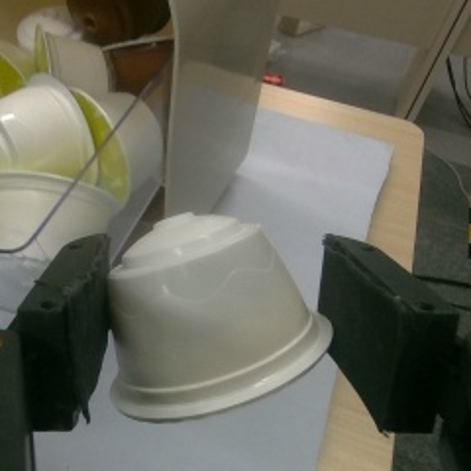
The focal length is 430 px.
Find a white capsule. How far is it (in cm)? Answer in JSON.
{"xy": [212, 313], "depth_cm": 8.2}
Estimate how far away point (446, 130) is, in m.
1.674
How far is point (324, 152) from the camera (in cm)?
40.0
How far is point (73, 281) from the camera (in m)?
0.077
